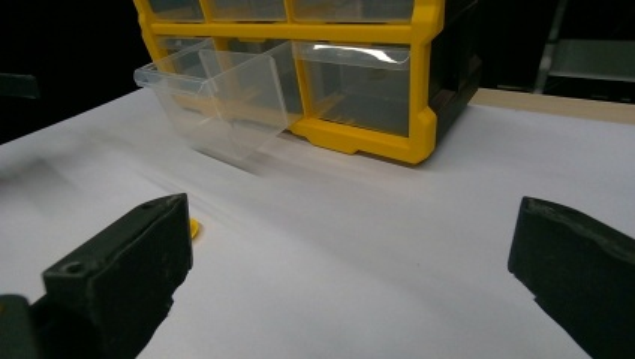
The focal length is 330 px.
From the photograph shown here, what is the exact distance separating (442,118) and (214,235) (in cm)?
21.8

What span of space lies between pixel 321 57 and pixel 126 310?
0.861 feet

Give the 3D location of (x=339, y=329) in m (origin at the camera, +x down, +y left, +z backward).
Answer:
(0.086, -0.013, -0.186)

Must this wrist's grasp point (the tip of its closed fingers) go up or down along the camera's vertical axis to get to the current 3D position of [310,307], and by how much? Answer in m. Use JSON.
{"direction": "down", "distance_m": 0.072}

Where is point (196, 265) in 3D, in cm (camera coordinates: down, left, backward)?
(6.4, 8.9, -24.2)

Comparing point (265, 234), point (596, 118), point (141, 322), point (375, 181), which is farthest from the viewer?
point (596, 118)

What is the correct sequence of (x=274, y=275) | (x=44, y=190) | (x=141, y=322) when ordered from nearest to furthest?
(x=141, y=322), (x=274, y=275), (x=44, y=190)

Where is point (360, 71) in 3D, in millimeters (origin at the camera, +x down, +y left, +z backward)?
(-95, -38, -284)

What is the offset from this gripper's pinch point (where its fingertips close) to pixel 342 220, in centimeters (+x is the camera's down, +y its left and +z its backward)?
(2.6, -1.1, -14.1)

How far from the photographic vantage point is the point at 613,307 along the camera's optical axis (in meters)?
0.060

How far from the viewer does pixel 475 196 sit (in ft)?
0.819

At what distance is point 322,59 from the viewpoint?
28.4 cm

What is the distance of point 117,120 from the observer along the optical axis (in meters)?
0.506

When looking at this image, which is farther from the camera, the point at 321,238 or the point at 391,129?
the point at 391,129

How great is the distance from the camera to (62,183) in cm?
37.5

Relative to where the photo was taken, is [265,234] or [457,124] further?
[457,124]

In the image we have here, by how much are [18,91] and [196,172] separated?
225 millimetres

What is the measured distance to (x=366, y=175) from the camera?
294 millimetres

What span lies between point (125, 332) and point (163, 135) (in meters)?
0.416

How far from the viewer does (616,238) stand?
0.203 feet

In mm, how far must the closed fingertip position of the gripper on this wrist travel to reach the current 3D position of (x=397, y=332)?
108

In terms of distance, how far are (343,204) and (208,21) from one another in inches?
10.20

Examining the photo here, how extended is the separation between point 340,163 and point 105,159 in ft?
0.989

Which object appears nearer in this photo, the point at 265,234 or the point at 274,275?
the point at 274,275

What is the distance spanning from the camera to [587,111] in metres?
0.318

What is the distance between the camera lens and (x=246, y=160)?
0.348 meters

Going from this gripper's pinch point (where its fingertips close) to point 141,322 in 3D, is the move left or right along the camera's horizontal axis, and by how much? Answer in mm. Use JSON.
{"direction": "left", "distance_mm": 45}
